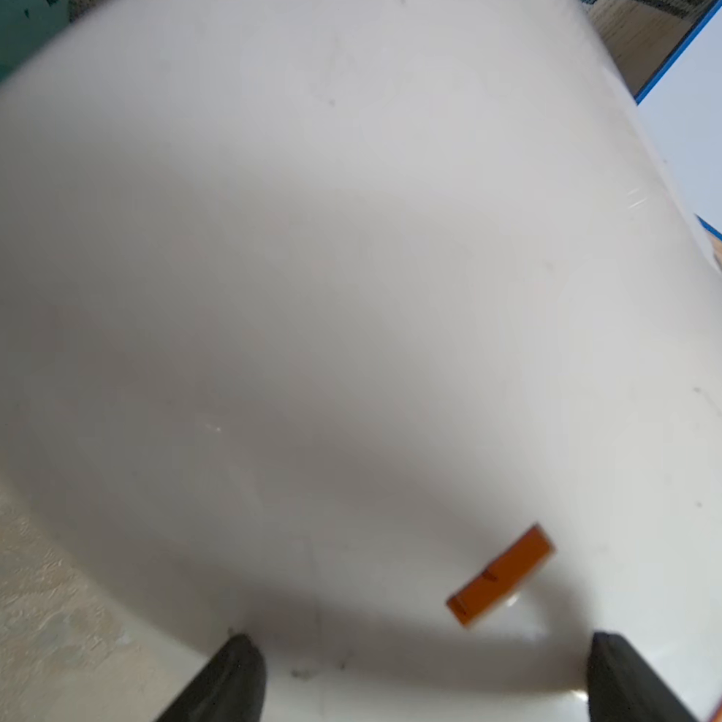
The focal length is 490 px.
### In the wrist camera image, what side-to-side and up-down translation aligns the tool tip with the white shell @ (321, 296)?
18 mm left; 63 mm up

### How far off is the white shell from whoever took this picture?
81 mm

